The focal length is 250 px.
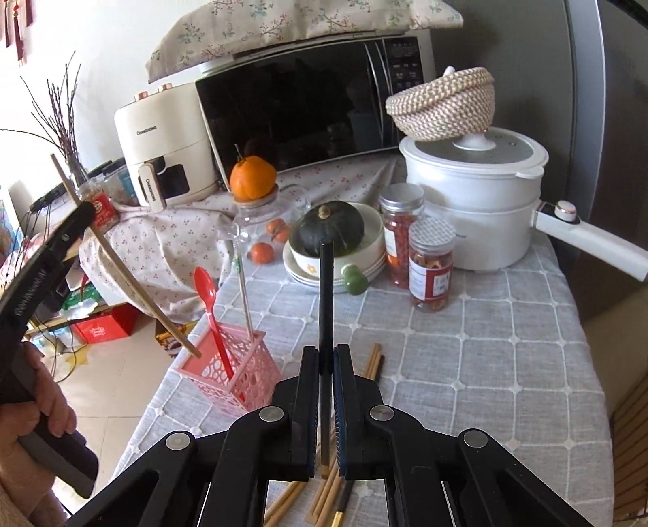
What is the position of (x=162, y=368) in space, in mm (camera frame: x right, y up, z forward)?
(-504, -297, 786)

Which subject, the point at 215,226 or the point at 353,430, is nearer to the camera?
the point at 353,430

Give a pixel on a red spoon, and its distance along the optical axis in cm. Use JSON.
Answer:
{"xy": [210, 304], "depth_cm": 30.3}

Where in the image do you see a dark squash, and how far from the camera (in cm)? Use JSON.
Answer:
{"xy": [330, 227], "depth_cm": 41.7}

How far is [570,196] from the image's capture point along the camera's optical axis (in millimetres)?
395

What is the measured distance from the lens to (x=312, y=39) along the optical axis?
42.8 cm

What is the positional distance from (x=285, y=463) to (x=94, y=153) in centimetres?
109.9

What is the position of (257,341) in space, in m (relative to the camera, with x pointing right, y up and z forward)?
(-0.067, -0.069, 0.283)

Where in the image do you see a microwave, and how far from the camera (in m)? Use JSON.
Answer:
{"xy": [299, 109], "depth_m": 0.516}

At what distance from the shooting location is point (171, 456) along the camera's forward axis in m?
0.054

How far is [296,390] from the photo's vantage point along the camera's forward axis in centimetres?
8.6

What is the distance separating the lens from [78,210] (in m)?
0.159

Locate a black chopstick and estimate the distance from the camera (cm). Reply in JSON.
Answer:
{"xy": [326, 292], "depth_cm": 12.9}

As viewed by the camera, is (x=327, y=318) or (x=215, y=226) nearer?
(x=327, y=318)

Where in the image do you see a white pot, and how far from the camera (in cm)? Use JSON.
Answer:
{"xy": [474, 194], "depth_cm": 33.5}

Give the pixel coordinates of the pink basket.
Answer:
[227, 373]

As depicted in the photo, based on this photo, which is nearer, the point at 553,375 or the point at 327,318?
the point at 327,318

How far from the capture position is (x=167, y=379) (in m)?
0.375

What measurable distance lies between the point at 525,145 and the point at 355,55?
349 millimetres

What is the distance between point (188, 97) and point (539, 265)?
0.778m

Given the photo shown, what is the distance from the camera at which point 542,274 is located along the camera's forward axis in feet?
1.258

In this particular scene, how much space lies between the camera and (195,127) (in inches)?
22.55

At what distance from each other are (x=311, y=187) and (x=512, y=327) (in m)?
0.497
